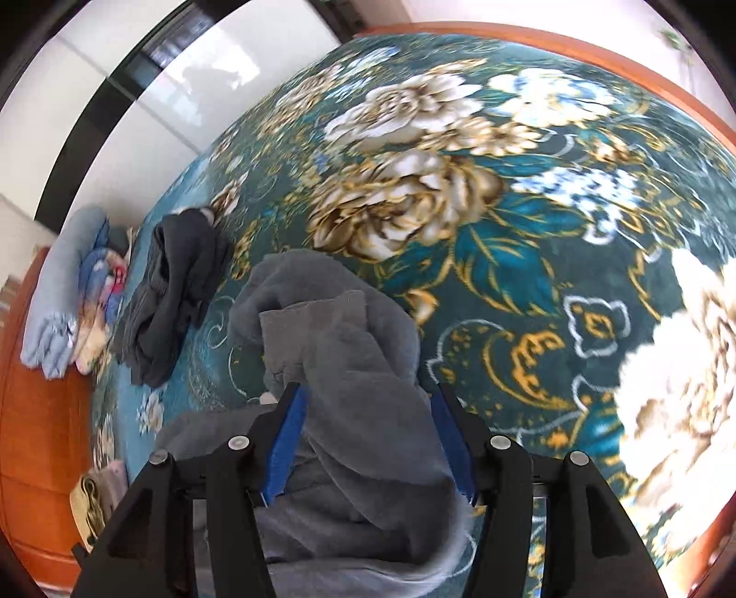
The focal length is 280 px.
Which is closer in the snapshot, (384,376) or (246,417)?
(384,376)

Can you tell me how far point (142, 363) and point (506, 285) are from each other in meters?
0.501

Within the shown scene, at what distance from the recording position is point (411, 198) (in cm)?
27.7

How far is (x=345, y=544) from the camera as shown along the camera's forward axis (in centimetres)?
15.7

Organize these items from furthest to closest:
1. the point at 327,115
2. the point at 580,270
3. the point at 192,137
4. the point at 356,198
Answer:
the point at 192,137, the point at 327,115, the point at 356,198, the point at 580,270

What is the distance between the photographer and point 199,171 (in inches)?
33.58

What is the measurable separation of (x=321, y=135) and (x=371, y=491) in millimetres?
536

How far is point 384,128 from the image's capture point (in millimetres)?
358

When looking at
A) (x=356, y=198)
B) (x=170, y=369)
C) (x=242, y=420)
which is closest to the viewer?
(x=242, y=420)

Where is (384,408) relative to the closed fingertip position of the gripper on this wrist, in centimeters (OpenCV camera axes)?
(0.9, 1.8, 3.2)

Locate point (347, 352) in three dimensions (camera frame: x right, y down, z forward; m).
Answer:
(-0.013, 0.024, 0.188)

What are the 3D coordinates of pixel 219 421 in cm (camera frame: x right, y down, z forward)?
(-16.1, 11.4, 26.2)

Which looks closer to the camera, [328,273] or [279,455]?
[279,455]

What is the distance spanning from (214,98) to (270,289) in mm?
1555

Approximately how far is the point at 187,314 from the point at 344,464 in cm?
35.9

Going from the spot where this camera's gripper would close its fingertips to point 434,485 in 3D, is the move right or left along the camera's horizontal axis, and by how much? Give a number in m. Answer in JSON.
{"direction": "right", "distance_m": 0.039}

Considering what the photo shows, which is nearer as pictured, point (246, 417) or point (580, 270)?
point (580, 270)

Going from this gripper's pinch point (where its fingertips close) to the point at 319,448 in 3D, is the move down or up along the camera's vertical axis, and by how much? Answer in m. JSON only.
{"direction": "down", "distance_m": 0.052}

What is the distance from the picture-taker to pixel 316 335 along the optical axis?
0.693ft

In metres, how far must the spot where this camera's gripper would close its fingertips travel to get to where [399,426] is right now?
0.042

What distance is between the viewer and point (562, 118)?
0.216 meters

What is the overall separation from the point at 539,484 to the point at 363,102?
596 mm

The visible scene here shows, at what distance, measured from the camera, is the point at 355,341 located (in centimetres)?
19.2

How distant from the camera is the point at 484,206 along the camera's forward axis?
0.761 ft

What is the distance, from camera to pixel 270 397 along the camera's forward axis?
0.270 meters

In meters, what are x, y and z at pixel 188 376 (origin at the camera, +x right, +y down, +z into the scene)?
(-0.280, 0.093, 0.373)

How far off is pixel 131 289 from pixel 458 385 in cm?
114.7
